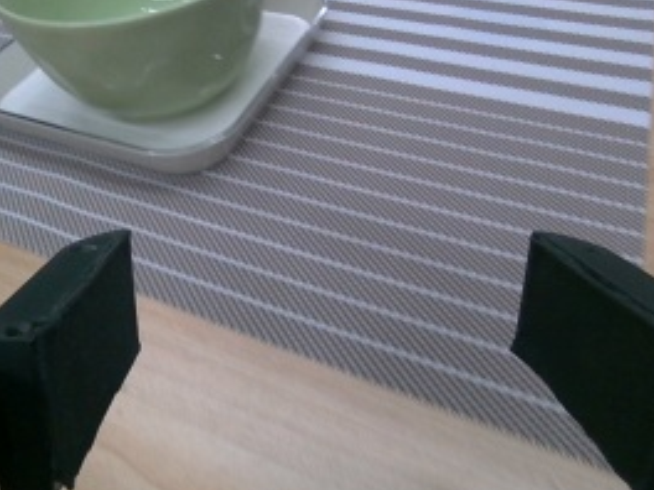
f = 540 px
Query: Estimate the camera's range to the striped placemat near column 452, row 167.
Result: 22.5 cm
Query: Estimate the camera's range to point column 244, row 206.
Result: 21.5 cm
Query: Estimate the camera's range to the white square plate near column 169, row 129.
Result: 24.1 cm
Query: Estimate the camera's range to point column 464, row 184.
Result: 21.9 cm
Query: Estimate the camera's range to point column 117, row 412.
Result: 16.3 cm
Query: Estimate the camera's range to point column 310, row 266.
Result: 19.5 cm
